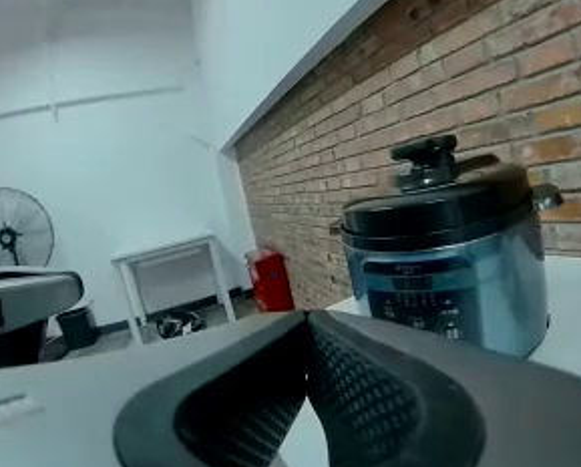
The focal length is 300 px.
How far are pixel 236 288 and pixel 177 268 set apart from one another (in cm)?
60.5

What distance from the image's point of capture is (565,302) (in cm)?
39.4

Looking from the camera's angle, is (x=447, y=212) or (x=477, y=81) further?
(x=477, y=81)

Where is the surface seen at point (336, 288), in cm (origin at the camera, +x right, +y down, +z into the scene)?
(22.8, 28.0, 153.1)

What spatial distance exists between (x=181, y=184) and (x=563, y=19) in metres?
2.981

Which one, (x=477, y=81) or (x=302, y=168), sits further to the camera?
(x=302, y=168)

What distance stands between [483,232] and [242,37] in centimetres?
159.6

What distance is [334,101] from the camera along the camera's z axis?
107.3cm

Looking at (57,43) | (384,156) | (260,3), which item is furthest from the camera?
(57,43)

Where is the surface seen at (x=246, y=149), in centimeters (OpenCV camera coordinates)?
(-37.0, -67.6, 241.4)

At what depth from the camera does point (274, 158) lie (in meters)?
1.854

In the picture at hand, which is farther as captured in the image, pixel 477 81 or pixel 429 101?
pixel 429 101

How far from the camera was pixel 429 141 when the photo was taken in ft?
1.109

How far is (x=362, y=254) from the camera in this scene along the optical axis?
346mm

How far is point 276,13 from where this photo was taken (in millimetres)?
976

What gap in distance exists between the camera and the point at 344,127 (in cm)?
106.4

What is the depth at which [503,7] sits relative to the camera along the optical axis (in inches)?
16.18

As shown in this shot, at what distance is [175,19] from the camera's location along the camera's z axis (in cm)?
264.7

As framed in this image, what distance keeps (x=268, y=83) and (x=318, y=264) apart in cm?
95.9

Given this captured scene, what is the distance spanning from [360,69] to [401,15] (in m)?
0.244

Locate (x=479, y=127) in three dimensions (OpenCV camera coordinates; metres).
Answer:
(0.425, -0.221, 0.578)

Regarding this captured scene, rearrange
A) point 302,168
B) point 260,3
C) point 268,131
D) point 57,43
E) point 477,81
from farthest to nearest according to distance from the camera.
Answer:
1. point 57,43
2. point 268,131
3. point 302,168
4. point 260,3
5. point 477,81

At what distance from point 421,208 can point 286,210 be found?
64.12 inches
